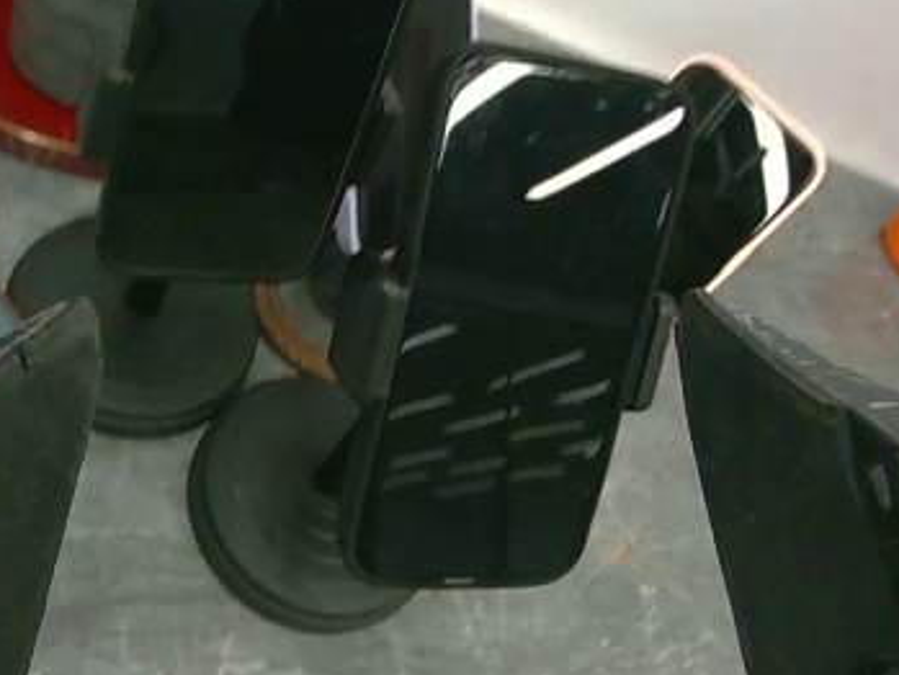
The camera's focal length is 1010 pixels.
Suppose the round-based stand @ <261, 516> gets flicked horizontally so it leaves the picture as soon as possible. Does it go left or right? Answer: left
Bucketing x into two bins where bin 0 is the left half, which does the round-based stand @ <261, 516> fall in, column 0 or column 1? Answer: column 0
